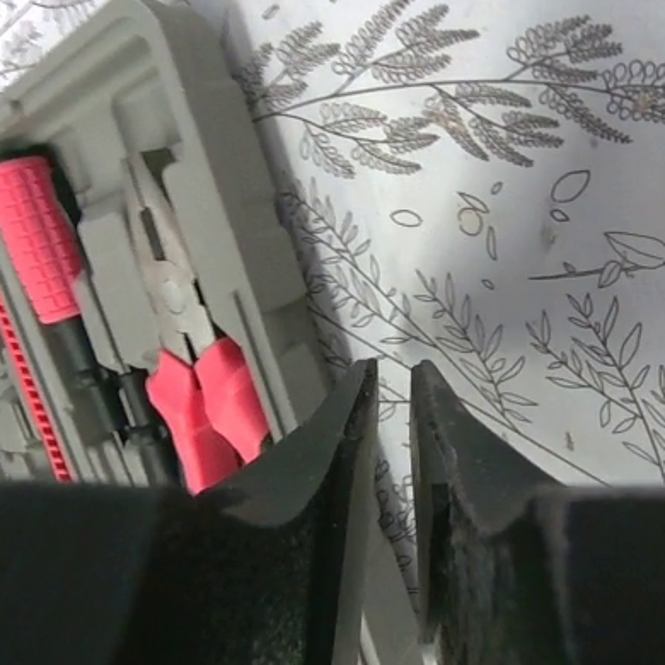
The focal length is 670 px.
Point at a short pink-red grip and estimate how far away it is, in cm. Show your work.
Position in the image: (33, 224)
Opposite edges: (10, 159), (66, 317)
Span in the image = sqrt((66 - 10)**2 + (317 - 159)**2) = 168 px
Real span ~ 5.3 cm
Distance from the camera = focal length * real span / span in the image = 670 * 5.3 / 168 = 21.1 cm
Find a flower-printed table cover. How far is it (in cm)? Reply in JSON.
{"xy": [597, 128], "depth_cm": 12.0}
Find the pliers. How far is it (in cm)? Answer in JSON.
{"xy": [203, 393], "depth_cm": 17.7}
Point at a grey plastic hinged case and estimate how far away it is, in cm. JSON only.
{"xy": [138, 82], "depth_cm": 18.5}
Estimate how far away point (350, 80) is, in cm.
14.8
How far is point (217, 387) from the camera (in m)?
0.17
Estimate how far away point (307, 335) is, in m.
0.18
